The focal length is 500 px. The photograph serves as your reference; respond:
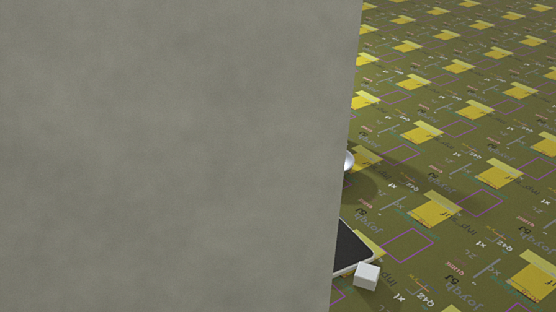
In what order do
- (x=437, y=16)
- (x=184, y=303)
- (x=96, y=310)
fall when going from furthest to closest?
(x=437, y=16) > (x=184, y=303) > (x=96, y=310)

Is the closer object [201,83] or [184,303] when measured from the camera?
[201,83]

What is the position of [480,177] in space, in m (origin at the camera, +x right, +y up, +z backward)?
(0.316, -0.034, -0.773)

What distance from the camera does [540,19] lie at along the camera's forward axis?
1463 mm

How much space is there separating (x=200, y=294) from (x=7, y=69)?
222 millimetres

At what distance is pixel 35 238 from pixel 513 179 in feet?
2.272

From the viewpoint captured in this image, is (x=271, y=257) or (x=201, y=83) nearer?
(x=201, y=83)

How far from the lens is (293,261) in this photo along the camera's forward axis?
411 millimetres

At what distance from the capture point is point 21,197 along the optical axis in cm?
29.8

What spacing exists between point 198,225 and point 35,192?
0.360ft

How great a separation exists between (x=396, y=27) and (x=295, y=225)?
1116 mm

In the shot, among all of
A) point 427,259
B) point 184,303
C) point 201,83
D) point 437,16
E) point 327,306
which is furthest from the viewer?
point 437,16

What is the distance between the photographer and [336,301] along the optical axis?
56.3cm

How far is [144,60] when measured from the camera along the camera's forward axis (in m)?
0.280

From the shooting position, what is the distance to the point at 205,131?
0.317 metres

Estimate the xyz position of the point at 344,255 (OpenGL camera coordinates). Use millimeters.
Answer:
(82, -124, -612)

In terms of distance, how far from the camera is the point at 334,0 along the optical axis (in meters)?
0.300

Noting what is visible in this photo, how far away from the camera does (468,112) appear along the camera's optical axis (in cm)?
95.7

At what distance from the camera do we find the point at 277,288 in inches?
16.61

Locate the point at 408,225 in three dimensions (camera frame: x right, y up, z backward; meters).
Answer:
(0.178, -0.094, -0.676)

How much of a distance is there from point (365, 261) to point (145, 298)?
0.311m

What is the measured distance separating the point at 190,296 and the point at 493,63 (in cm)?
102.3

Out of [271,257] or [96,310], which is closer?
[96,310]
